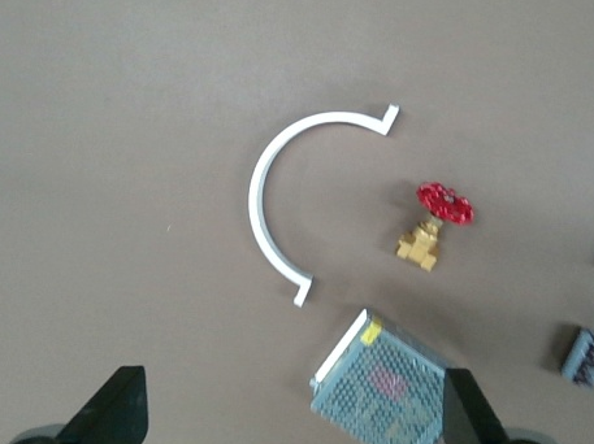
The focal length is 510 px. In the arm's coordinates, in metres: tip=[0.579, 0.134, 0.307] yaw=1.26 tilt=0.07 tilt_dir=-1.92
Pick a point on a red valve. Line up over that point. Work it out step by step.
Red valve: at (450, 207)
Spot straight below the gripper: (339, 242)
Offset right in the image ≈ 0.097 m
Offset up in the image ≈ 0.036 m
Image right, in the arm's axes = (cos(yaw), sin(yaw)) = (cos(1.26), sin(1.26)) = (0.306, 0.952)
Image up, in the arm's axes = (-sin(yaw), cos(yaw)) = (-0.952, 0.306)
Move = offset right * image right + offset up * image up = 0.097 * (0.306, 0.952) + 0.036 * (-0.952, 0.306) = (-0.005, 0.103) m
New position = tip + move = (0.579, 0.134) + (-0.005, 0.103) = (0.574, 0.237) m
Distance to move = sqrt((-0.005)^2 + 0.103^2) = 0.103 m
Lined up already (within 0.02 m)? 0.103 >= 0.02, so no
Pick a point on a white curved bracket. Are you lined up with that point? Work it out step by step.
White curved bracket: at (286, 268)
Spot straight below the gripper: (339, 242)
Offset right in the image ≈ -0.048 m
Offset up in the image ≈ -0.020 m
Image right, in the arm's axes = (cos(yaw), sin(yaw)) = (cos(1.26), sin(1.26)) = (0.306, 0.952)
Image up, in the arm's axes = (-sin(yaw), cos(yaw)) = (-0.952, 0.306)
Move = offset right * image right + offset up * image up = -0.048 * (0.306, 0.952) + (-0.020) * (-0.952, 0.306) = (0.004, -0.052) m
New position = tip + move = (0.579, 0.134) + (0.004, -0.052) = (0.583, 0.082) m
Distance to move = sqrt(0.004^2 + (-0.052)^2) = 0.052 m
Lined up (within 0.02 m)? 0.052 >= 0.02, so no
